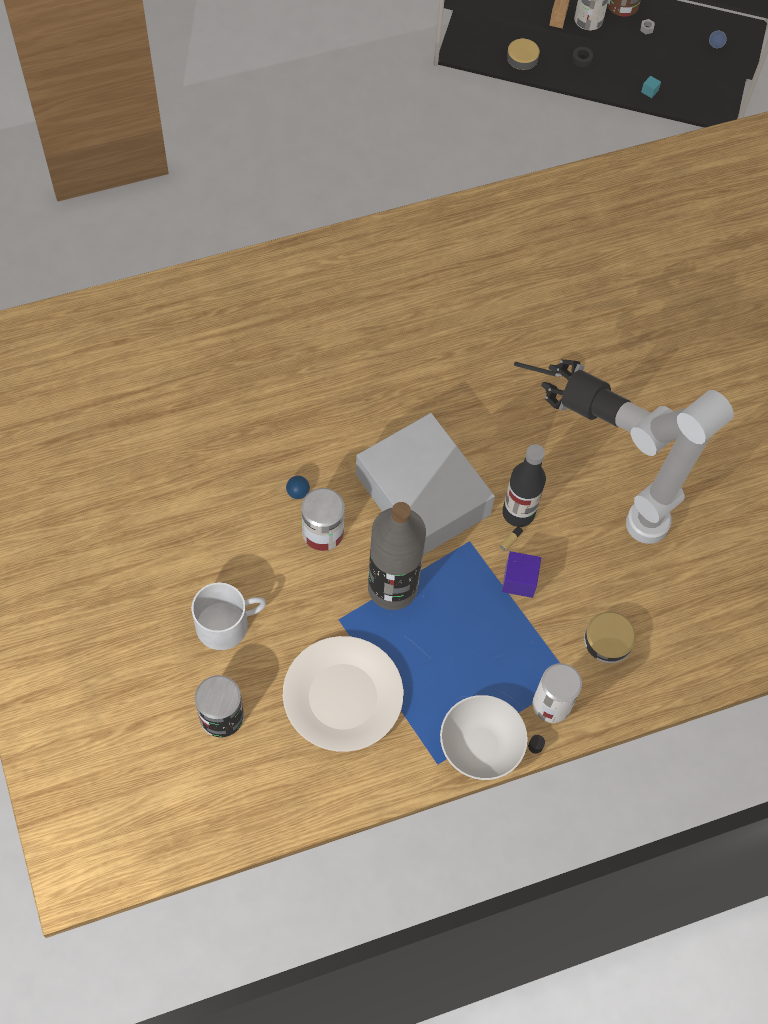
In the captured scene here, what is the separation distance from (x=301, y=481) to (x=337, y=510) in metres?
0.129

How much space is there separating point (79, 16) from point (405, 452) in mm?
1344

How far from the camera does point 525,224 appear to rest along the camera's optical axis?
289.9 cm

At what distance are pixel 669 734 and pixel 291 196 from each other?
1652mm

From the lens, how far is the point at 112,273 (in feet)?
11.812

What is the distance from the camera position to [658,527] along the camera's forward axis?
2.582 metres

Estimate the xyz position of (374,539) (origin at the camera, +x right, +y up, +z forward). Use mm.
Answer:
(-15, -44, 2331)

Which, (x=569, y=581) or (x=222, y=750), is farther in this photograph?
(x=569, y=581)

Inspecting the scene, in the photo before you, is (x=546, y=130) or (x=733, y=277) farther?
(x=546, y=130)

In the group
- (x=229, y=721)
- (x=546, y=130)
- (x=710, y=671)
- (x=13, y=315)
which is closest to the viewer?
(x=229, y=721)

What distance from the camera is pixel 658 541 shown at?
260.4 centimetres

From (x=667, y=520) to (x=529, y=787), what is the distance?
0.778m

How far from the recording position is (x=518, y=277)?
9.329ft

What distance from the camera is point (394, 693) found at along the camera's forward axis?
244.9cm

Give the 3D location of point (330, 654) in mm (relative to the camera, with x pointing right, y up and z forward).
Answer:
(-91, -243, 2481)

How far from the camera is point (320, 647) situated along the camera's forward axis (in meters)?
2.477

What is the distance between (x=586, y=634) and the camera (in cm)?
249.6
